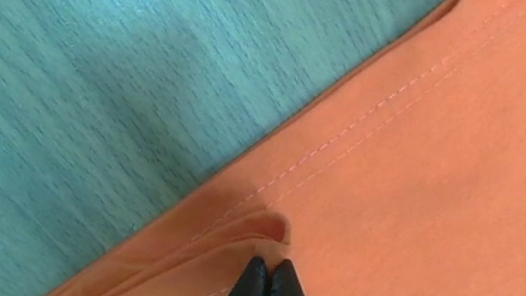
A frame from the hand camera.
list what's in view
Orange stitched fabric, a teal wood-grain surface, and the dark tips of a gripper at the bottom edge.
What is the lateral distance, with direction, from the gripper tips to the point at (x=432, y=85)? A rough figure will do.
2 in right.
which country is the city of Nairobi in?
Kenya
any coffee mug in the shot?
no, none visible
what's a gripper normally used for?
grasping and moving objects
